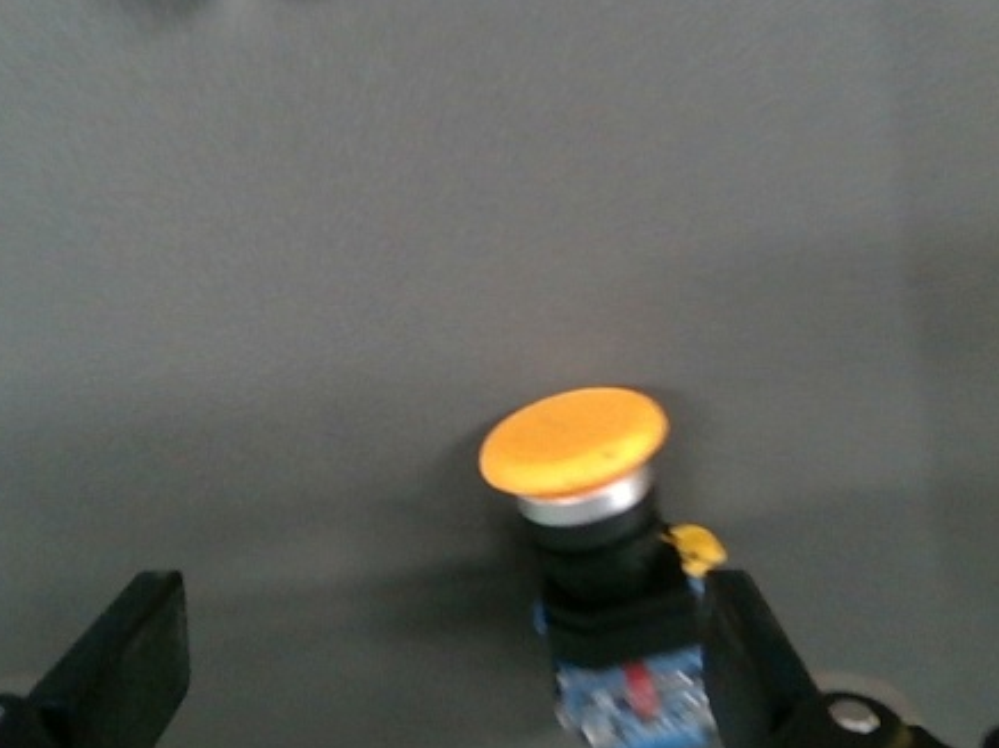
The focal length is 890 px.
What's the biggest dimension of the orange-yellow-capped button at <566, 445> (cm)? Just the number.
4.0

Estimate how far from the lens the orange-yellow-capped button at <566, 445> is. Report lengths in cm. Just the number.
18.0

